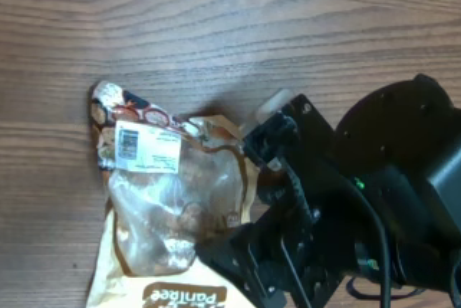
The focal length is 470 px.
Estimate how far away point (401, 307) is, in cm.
46.5
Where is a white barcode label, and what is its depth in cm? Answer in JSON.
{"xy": [148, 146], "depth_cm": 36.2}
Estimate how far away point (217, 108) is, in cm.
40.0
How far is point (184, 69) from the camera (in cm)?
39.1
